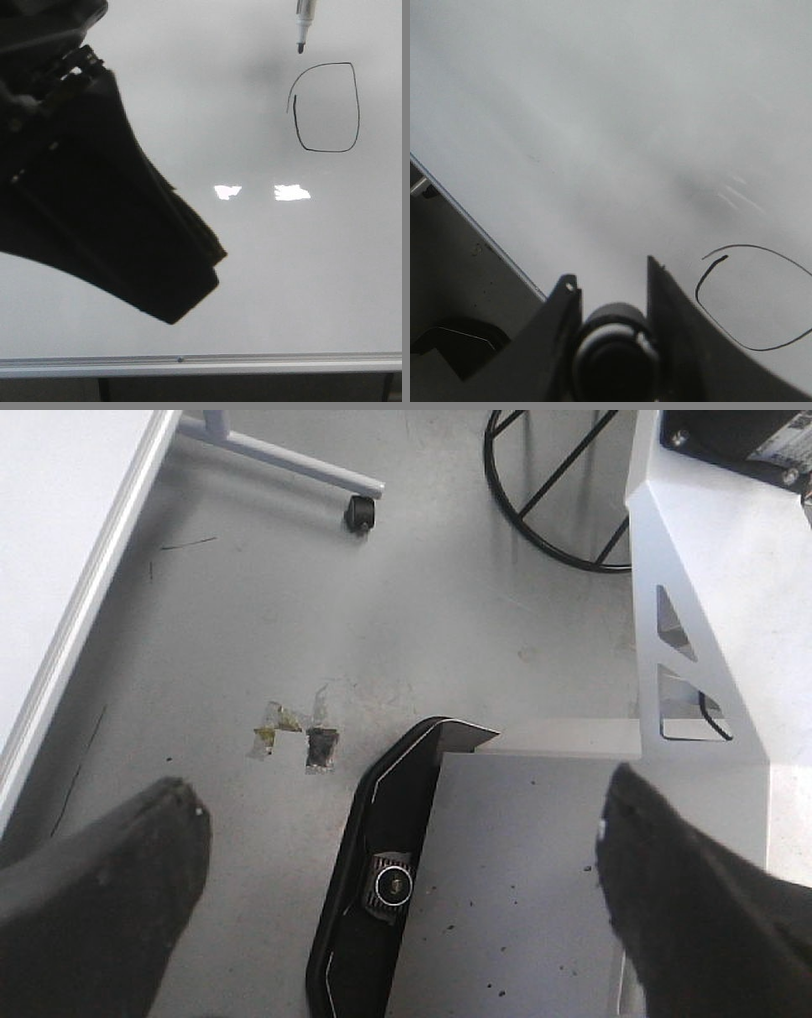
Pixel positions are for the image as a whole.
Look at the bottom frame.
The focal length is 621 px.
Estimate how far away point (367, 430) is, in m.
1.146
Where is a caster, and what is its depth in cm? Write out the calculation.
Pixel: (361, 514)
Opposite edges: (356, 532), (362, 496)
Size in pixels = √((362 − 356)² + (532 − 496)²) = 36 px
True size ≈ 6.1 cm
Distance = focal length × true size ÷ size in pixels = 621 × 6.1 ÷ 36 = 105.2 cm
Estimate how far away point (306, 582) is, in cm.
106.3
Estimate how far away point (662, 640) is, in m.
0.418
